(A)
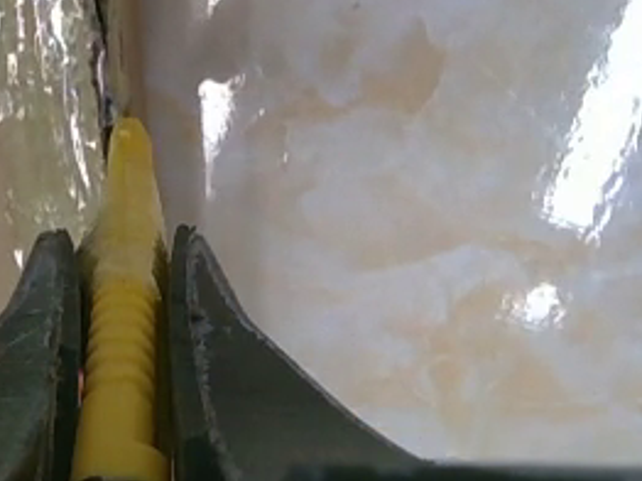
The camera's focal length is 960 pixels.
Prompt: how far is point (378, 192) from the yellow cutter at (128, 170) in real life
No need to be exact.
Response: Estimated: 9 cm.

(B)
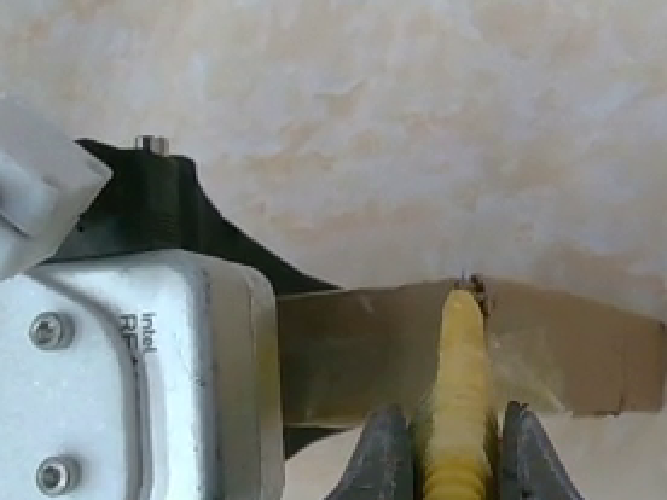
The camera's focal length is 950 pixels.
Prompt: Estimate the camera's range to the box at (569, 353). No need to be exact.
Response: It's about 25 cm away.

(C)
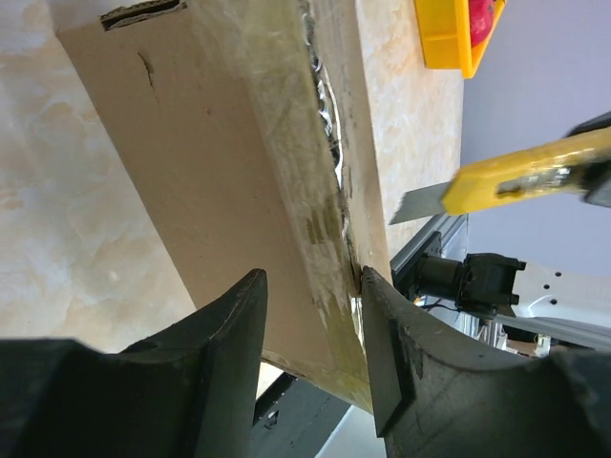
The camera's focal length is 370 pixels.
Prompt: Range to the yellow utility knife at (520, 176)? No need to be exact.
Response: Approximately 12 cm.

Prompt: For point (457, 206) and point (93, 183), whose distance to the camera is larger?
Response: Farther: point (93, 183)

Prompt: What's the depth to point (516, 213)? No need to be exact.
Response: About 78 cm.

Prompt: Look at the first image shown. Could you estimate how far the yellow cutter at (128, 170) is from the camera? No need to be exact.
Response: It's about 15 cm away.

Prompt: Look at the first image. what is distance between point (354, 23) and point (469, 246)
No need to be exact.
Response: My estimate is 6 cm.

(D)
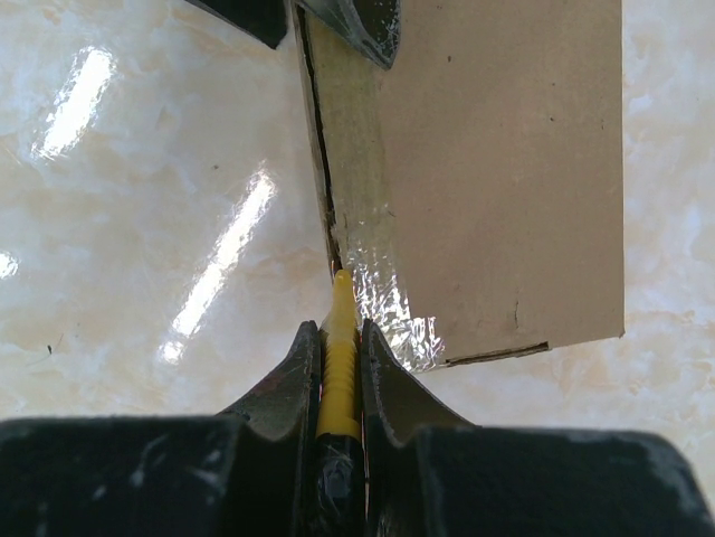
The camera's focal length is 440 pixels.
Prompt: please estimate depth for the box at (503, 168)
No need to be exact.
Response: Somewhere near 19 cm.

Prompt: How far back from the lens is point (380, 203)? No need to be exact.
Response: Around 19 cm.

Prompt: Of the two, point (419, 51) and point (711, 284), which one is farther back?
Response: point (711, 284)

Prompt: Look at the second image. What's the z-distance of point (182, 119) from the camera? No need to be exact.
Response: Depth: 49 cm.

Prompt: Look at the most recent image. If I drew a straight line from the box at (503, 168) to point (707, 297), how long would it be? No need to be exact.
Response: Approximately 16 cm.

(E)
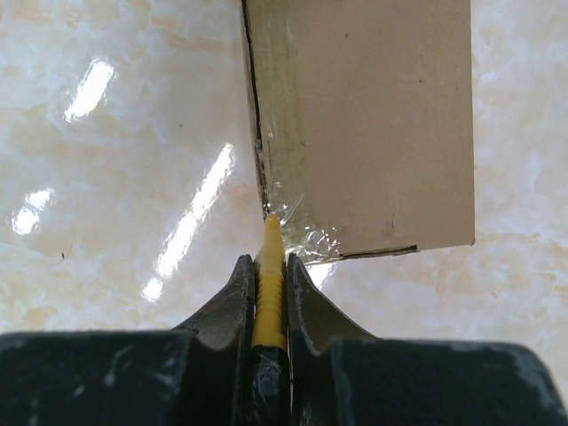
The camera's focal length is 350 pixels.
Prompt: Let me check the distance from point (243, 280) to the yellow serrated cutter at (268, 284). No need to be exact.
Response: It's about 1 cm.

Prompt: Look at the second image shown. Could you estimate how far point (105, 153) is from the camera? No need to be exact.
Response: It's 14 cm away.

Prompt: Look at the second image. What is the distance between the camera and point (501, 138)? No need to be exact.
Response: About 37 cm.

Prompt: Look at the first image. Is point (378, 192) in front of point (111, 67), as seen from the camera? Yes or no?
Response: No

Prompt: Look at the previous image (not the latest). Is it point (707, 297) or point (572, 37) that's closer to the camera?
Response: It's point (572, 37).

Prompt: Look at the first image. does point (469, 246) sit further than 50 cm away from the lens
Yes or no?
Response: No

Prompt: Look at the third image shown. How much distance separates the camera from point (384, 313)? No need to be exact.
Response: 10 cm, roughly.

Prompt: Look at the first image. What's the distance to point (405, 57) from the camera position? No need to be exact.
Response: Roughly 21 cm.

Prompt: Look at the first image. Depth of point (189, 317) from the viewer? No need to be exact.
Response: Roughly 11 cm.

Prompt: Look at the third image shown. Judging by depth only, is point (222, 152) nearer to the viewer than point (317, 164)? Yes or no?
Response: No

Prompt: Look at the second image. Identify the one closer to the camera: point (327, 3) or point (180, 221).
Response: Point (180, 221), I think.

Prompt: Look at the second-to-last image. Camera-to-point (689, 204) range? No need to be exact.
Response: It's about 24 cm away.

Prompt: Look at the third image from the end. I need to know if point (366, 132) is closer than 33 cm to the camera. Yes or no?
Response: Yes

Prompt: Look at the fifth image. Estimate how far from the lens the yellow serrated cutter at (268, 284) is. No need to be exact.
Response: 12 cm from the camera.

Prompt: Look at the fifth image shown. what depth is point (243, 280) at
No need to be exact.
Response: Roughly 11 cm.

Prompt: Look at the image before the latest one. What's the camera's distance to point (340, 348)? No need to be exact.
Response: Looks like 12 cm.

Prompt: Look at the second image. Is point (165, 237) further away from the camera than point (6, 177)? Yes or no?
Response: Yes

